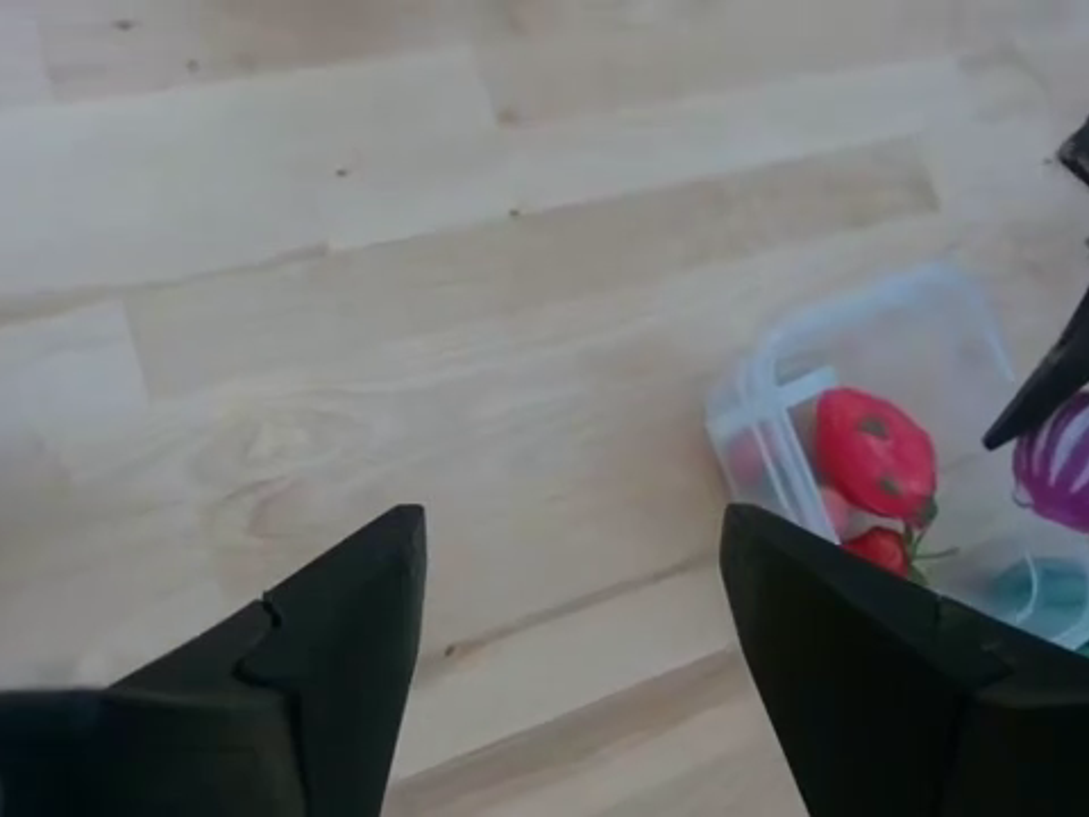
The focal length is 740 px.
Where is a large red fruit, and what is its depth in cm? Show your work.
Location: (874, 443)
Edge pixels: (858, 507), (893, 407)
Apparent size = sqrt((893 - 858)^2 + (507 - 407)^2) = 106 px
True size: about 5.1 cm
Distance from the camera = focal length * true size / apparent size = 740 * 5.1 / 106 = 35.6 cm
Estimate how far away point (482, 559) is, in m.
0.338
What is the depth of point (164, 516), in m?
0.309
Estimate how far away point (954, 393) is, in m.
0.410
